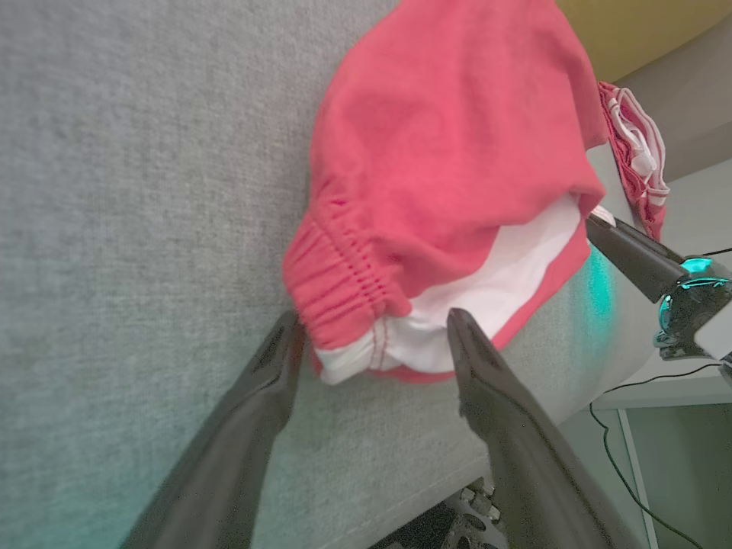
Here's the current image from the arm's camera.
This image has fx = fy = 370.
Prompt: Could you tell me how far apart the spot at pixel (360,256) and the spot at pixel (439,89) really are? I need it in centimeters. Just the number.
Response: 7.3

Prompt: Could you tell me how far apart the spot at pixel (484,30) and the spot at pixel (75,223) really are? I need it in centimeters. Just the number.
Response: 14.4

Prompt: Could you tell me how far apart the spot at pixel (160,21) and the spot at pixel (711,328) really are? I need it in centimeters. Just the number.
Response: 28.2

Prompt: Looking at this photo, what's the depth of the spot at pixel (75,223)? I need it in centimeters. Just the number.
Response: 7.7

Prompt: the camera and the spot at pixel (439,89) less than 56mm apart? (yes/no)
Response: No

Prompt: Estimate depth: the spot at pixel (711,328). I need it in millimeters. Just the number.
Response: 196

